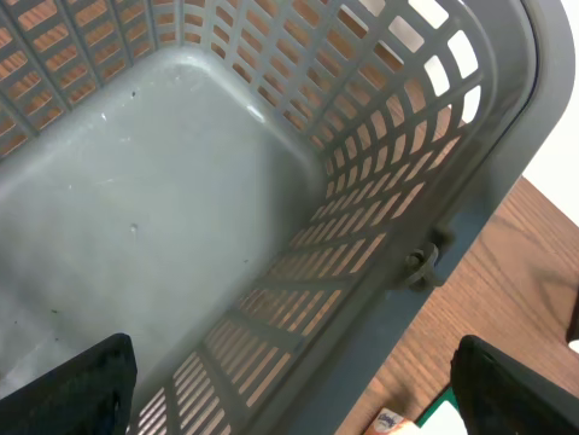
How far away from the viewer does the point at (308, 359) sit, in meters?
About 0.131 meters.
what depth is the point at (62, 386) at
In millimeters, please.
Roughly 68 millimeters.
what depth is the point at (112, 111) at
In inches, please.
14.8 inches, roughly.
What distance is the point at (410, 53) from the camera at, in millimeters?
Looks like 259 millimeters.
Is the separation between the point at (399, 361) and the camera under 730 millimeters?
yes
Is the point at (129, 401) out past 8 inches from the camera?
no
